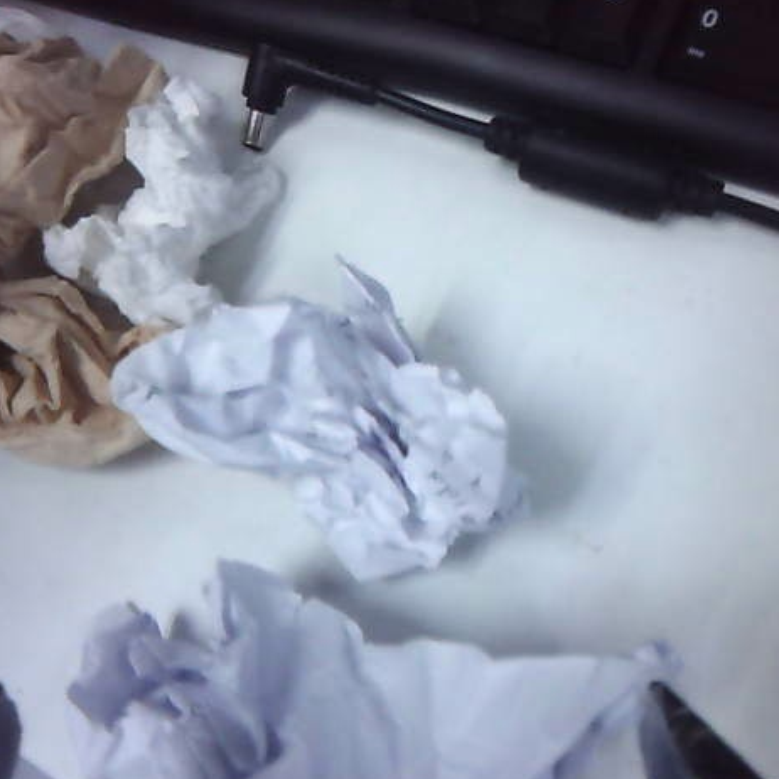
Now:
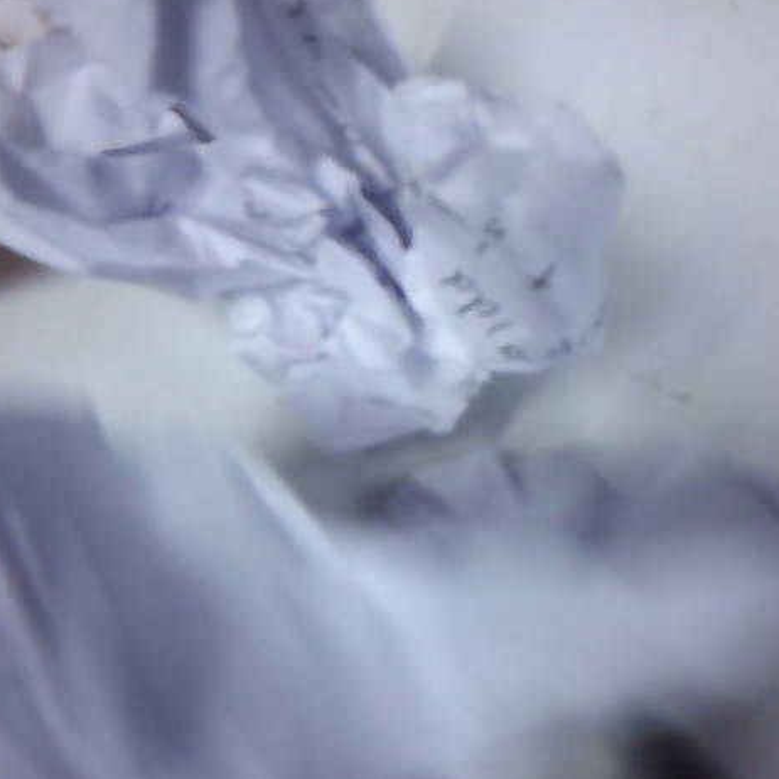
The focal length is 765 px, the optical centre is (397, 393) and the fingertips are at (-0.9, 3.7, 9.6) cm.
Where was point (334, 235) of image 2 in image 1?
[363, 448]
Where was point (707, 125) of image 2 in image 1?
[611, 368]
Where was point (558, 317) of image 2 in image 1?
[488, 501]
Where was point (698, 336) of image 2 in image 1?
[606, 505]
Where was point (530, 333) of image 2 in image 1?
[476, 508]
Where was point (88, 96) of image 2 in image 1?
[218, 357]
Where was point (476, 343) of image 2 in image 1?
[449, 512]
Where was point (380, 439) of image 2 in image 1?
[392, 571]
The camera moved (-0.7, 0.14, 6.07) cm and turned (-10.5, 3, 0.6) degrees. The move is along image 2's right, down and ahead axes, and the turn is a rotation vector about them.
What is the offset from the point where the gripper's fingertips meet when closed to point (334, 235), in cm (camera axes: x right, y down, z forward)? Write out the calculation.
Match in image 1: (363, 448)
Lens distortion: small
Corrected for the turn = (363, 448) rotated by (10.5, -3, -0.6) degrees = (322, 308)
Parallax in y = 308 - 235 = 73 px
Pixels from centre = 308 - 393 = -85 px
Depth = (focal length * move down - pixels from centre * move ahead) / parallax = (765 * 0.14 - (-85) * 6.07) / 73 = (107.1 - (-515.95)) / 73 = 623.05 / 73 = 8.5 cm
Right of the camera = (x - centre x) * depth / focal length = (334 - 397) * 8.5 / 765 = -0.7 cm
Down from the camera = (y - centre y) * depth / focal length = (235 - 393) * 8.5 / 765 = -1.8 cm
From the fingertips = (right, down, depth) - fingertips = (-0.7, -1.8, 8.5) - (-0.9, 3.7, 9.6) = (0.2, -5.5, -1.1) cm
Is that point where the fingertips would close? no
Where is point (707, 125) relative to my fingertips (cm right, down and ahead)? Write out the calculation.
Match in image 1: (611, 368)
Lens distortion: small
Corrected for the turn = (611, 368) rotated by (10.5, -3, -0.6) degrees = (572, 224)
Parallax in x = 572 - 707 = -135 px
Pixels from centre = 572 - 397 = 175 px
Depth = (focal length * move right - pixels from centre * move ahead) / parallax = (765 * (-0.7) - 175 * 6.07) / (-135) = (-535.5 - 1062.25) / (-135) = -1597.75 / (-135) = 11.8 cm
Right of the camera = (x - centre x) * depth / focal length = (707 - 397) * 11.8 / 765 = 4.8 cm
Down from the camera = (y - centre y) * depth / focal length = (125 - 393) * 11.8 / 765 = -4.1 cm
From the fingertips = (right, down, depth) - fingertips = (4.8, -4.1, 11.8) - (-0.9, 3.7, 9.6) = (5.7, -7.8, 2.2) cm
Is that point where the fingertips would close? no
